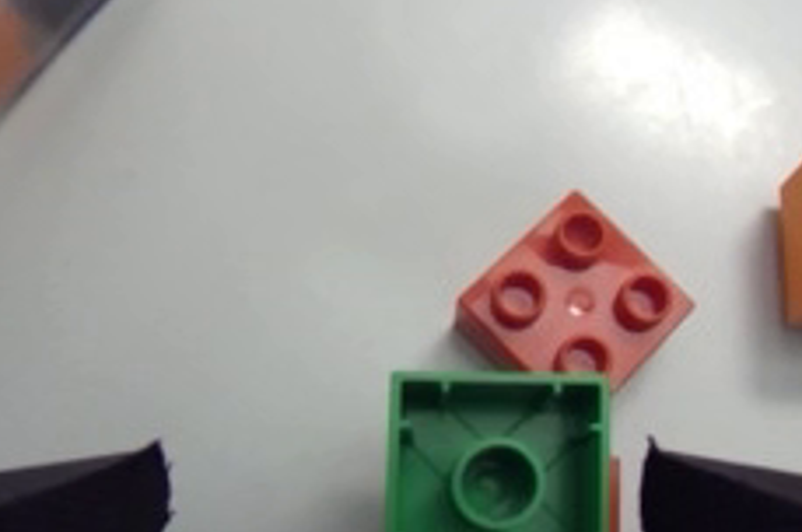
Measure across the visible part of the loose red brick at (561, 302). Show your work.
Physical size ≈ 3.1 cm
Edge pixels: (510, 250), (631, 372)
Size in pixels = √((631 − 510)² + (372 − 250)²) = 172 px
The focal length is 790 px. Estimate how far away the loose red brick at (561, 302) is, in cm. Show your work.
Distance from the camera = focal length × physical size ÷ size in pixels = 790 × 3.1 ÷ 172 = 14.2 cm
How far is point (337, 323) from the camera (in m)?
0.158
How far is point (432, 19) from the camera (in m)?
0.180
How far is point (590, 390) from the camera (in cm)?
11.1
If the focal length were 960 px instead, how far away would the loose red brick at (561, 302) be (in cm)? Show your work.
Distance from the camera = focal length × physical size ÷ size in pixels = 960 × 3.1 ÷ 172 = 17.3 cm
